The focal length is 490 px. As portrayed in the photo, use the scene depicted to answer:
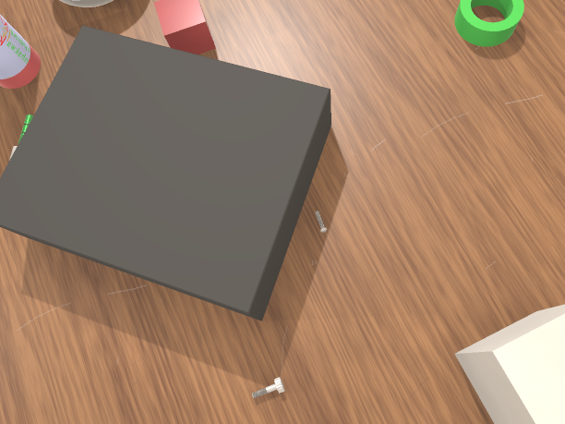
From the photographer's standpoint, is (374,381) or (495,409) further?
(374,381)

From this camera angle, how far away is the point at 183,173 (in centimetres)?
32.1

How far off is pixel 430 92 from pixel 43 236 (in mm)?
299

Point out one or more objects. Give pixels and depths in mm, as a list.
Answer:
- bolt [270, 388]: 322 mm
- box [167, 167]: 324 mm
- block [561, 370]: 236 mm

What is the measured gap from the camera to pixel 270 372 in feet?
1.087

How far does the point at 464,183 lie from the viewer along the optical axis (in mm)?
355

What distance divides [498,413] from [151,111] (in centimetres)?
29.3

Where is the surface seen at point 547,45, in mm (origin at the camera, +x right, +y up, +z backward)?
(211, 132, -381)

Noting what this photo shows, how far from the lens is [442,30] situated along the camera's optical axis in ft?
1.296

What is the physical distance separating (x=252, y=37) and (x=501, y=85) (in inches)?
8.13

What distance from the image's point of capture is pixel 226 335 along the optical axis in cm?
34.2

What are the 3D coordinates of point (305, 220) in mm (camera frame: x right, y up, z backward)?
(17, -6, -360)

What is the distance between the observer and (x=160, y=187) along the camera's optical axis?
320mm

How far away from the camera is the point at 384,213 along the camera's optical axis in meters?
0.355

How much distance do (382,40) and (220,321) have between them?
25.9cm

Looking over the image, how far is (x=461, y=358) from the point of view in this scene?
31.1 cm
